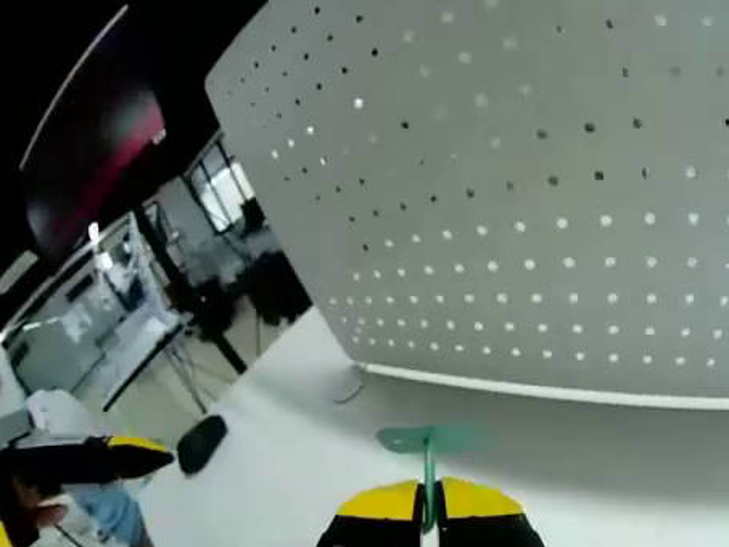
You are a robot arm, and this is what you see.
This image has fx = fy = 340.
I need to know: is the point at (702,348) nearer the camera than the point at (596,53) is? No.
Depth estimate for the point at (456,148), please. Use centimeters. 18.4 cm.
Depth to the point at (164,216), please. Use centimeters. 446.1 cm.
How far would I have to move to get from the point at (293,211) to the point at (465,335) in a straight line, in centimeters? 18.8 cm.
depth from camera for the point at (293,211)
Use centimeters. 30.8 cm.
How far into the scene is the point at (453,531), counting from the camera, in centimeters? 6.3 cm.
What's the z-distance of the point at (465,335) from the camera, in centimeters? 26.4 cm.
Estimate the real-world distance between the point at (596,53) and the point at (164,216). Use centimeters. 542.0 cm.
